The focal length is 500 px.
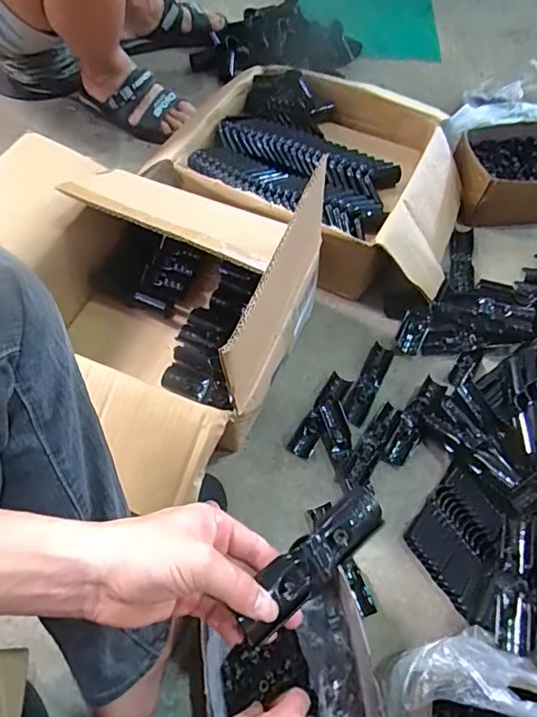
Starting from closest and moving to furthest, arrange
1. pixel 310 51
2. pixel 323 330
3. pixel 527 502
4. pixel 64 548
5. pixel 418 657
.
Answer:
pixel 64 548 < pixel 418 657 < pixel 527 502 < pixel 323 330 < pixel 310 51

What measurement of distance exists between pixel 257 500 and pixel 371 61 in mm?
922

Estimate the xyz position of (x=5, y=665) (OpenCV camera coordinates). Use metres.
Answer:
(-0.240, 0.279, 0.457)

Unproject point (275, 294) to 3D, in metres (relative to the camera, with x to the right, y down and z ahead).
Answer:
(0.008, -0.072, 0.561)

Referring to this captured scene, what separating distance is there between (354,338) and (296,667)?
1.372 feet

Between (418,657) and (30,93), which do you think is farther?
(30,93)

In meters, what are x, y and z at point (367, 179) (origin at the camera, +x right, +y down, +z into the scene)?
(0.148, -0.267, 0.744)

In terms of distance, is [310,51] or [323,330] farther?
[310,51]

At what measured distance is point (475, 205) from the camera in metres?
0.804

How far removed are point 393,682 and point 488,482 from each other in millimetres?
237

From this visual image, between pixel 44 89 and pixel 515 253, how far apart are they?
3.133 feet

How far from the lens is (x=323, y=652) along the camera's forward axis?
50.2cm

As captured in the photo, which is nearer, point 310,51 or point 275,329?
point 275,329

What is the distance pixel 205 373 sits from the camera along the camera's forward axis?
0.674 metres

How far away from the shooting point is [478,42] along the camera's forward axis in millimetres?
1089

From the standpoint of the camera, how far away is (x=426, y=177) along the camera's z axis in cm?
74.3

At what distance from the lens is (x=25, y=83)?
1.024 meters

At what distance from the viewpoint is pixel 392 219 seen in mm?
681

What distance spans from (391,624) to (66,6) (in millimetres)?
905

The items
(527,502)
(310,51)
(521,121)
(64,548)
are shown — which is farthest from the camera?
(310,51)

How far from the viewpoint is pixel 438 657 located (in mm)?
465

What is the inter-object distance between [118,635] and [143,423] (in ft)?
0.661

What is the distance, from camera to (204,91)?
101.9 centimetres
